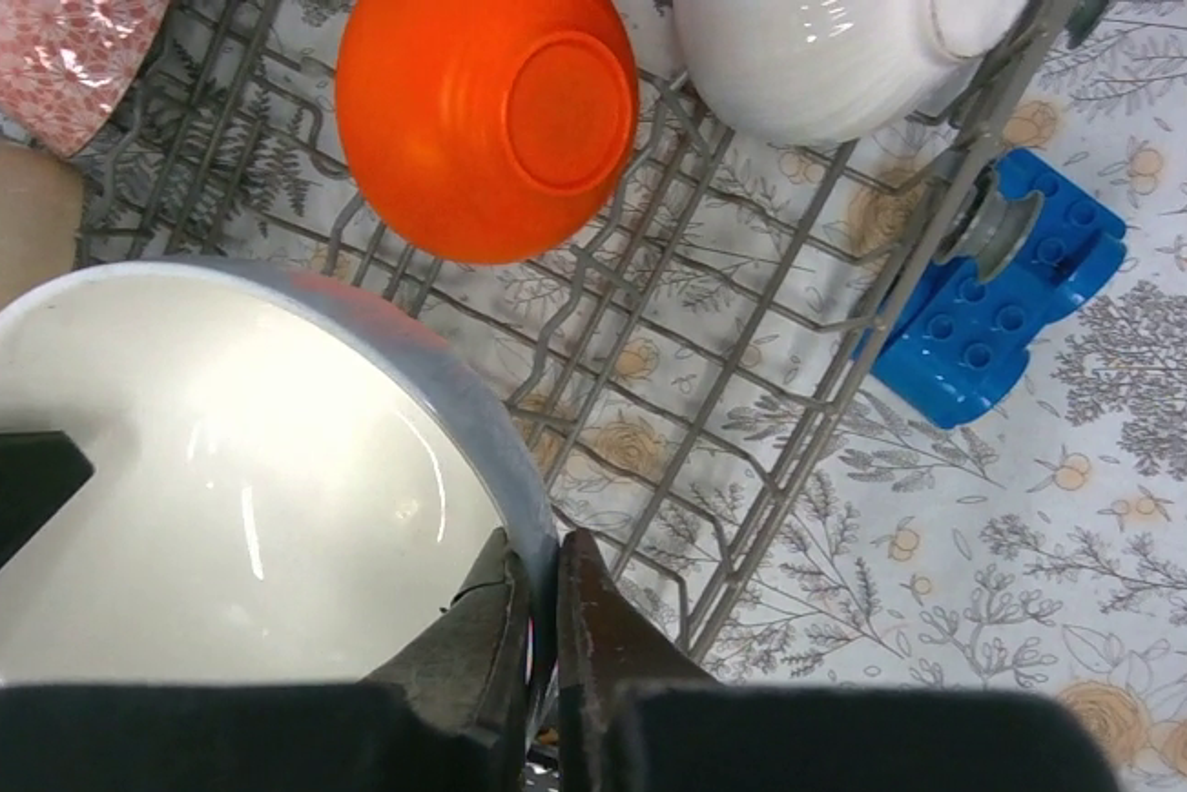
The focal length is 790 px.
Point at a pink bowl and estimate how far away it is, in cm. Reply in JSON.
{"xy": [50, 53], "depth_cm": 26.3}
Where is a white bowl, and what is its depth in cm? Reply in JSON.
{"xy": [259, 548], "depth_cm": 18.3}
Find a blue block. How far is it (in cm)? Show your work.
Pixel: (952, 364)
Endpoints: (918, 410), (1079, 188)
Size in the image = √((1079 - 918)² + (410 - 188)²) = 274 px
True size ≈ 9.6 cm
Distance = focal length × true size / size in the image = 790 × 9.6 / 274 = 27.7 cm
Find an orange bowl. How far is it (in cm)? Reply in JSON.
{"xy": [485, 83], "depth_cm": 23.2}
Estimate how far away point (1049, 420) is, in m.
0.31
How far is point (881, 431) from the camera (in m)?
0.32
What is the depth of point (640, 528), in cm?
33.1
